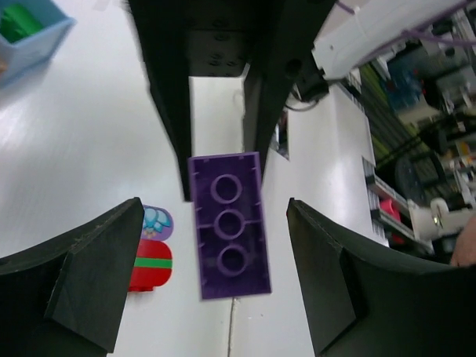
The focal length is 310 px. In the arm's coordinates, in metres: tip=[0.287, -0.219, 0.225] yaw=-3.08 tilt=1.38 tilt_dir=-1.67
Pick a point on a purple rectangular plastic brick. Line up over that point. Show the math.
Purple rectangular plastic brick: pixel (226, 195)
Spot straight below the gripper: (214, 207)
Error right in the image ≈ 0.000 m
Error up in the image ≈ 0.004 m
Image right, in the arm's axes = (cos(yaw), sin(yaw)) = (cos(-3.08), sin(-3.08)) = (-0.998, -0.062)
Image up, in the arm's axes = (-sin(yaw), cos(yaw)) = (0.062, -0.998)
Move = error right × image right + error up × image up = 0.000 × (-0.998, -0.062) + 0.004 × (0.062, -0.998) = (0.000, -0.004) m
New position = tip + move = (0.287, -0.219) + (0.000, -0.004) = (0.287, -0.223) m
Distance to move = √(0.000² + (-0.004)²) = 0.004 m
Lined up before the move (within 0.02 m)? 0.004 < 0.02, so yes
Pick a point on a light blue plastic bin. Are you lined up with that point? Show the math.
Light blue plastic bin: pixel (34, 50)
Spot straight below the gripper: (214, 207)
Error right in the image ≈ -0.089 m
Error up in the image ≈ 0.178 m
Image right, in the arm's axes = (cos(yaw), sin(yaw)) = (cos(-3.08), sin(-3.08)) = (-0.998, -0.062)
Image up, in the arm's axes = (-sin(yaw), cos(yaw)) = (0.062, -0.998)
Move = error right × image right + error up × image up = -0.089 × (-0.998, -0.062) + 0.178 × (0.062, -0.998) = (0.100, -0.172) m
New position = tip + move = (0.287, -0.219) + (0.100, -0.172) = (0.387, -0.391) m
Distance to move = √(0.100² + (-0.172)²) = 0.199 m
Lined up (within 0.02 m)? 0.199 ≥ 0.02, so no
